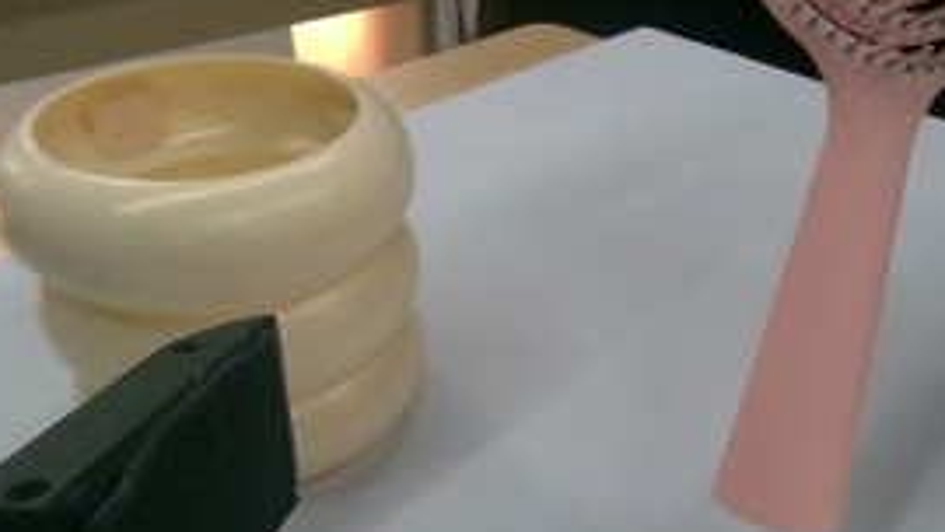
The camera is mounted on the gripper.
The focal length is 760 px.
Looking at this photo, what's the depth of the pink handle at (792, 442)? Use a full sentence.
The camera sees the pink handle at (792, 442) at a depth of 6.6 inches.
How wide do my fingers need to spread to hold the pink handle at (792, 442)? Use a full sentence.
The width across the pink handle at (792, 442) works out to 0.9 inches.
What does the pink handle at (792, 442) measure lengthwise? Use a full sentence.
In real life, the pink handle at (792, 442) is about 3.8 inches long.
